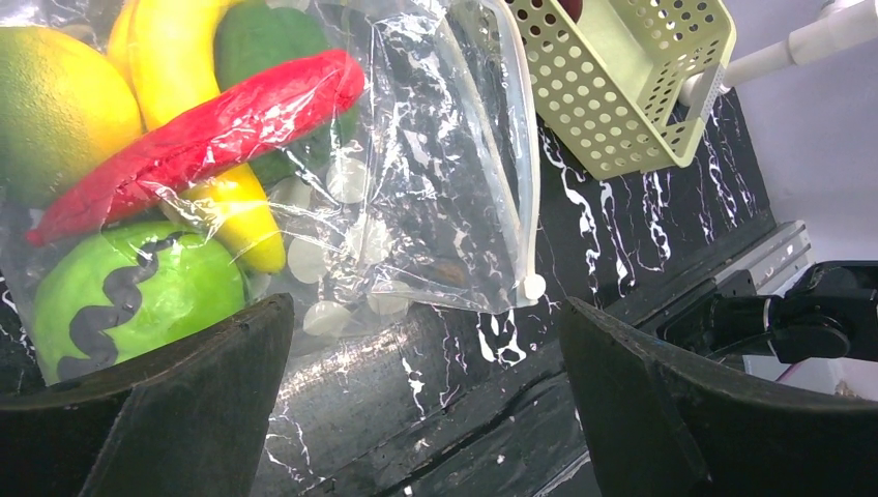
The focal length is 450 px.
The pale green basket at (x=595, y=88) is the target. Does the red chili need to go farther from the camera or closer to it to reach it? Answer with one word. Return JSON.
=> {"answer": "farther"}
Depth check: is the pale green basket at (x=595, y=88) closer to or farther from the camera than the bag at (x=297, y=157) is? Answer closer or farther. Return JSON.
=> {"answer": "farther"}
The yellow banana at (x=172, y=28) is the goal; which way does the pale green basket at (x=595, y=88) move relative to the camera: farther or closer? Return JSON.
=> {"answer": "closer"}
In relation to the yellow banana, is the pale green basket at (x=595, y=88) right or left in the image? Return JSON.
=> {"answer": "right"}
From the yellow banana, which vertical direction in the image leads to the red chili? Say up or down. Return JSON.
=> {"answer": "down"}
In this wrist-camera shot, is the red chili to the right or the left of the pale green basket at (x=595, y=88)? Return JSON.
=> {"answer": "left"}
